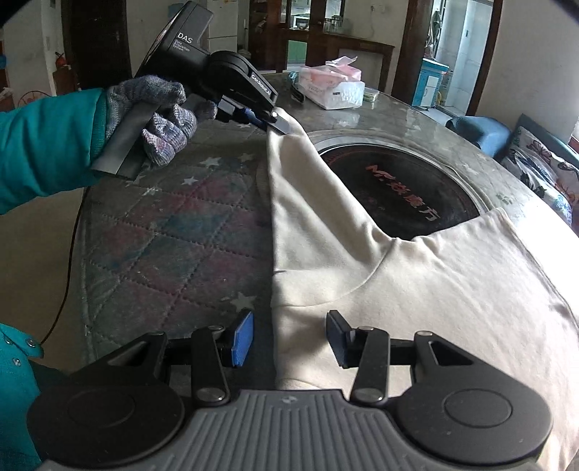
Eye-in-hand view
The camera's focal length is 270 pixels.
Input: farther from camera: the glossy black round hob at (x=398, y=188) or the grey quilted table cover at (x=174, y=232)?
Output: The glossy black round hob
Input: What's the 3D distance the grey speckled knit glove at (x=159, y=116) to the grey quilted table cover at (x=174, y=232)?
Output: 105 millimeters
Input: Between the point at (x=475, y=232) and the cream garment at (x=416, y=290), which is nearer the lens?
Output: The cream garment at (x=416, y=290)
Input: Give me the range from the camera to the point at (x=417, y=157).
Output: 366 millimeters
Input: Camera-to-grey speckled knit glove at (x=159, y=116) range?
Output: 194 millimeters
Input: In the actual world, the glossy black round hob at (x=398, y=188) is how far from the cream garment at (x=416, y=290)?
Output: 154 millimeters
